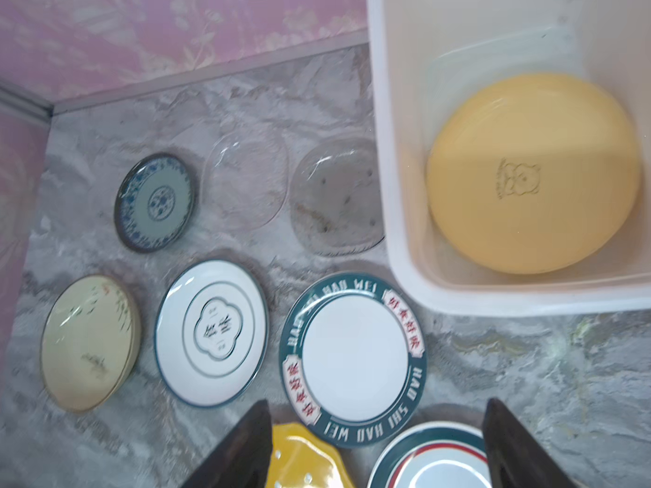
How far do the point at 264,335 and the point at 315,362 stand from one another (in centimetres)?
7.3

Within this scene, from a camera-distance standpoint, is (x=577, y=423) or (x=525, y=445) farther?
(x=577, y=423)

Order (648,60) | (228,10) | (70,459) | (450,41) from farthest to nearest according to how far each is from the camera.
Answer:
(70,459), (228,10), (450,41), (648,60)

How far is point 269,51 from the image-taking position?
51.9 cm

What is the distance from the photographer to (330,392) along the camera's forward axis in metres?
0.38

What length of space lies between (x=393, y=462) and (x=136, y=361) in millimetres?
397

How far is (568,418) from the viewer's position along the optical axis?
28.3 centimetres

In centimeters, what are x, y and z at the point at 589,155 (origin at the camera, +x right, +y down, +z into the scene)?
(25.5, -8.0, 26.8)

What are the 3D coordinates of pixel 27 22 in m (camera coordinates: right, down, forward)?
(-0.432, -0.305, 0.534)

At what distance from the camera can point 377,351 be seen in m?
0.37

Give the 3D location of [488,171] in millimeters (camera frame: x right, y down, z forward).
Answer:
(180, -74, 321)

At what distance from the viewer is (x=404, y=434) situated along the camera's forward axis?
1.085 feet

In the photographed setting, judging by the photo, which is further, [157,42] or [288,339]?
[157,42]

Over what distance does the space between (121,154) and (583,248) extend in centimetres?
69.6

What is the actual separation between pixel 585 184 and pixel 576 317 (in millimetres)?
128

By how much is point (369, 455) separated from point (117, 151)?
0.61m

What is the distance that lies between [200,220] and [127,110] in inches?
10.69

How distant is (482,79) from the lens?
36.9 centimetres

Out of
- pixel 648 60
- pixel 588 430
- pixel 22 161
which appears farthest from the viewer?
pixel 22 161

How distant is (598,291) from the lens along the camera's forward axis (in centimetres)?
14.9

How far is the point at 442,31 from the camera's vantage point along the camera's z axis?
1.162ft

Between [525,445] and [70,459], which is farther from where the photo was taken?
[70,459]

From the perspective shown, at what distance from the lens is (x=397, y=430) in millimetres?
333
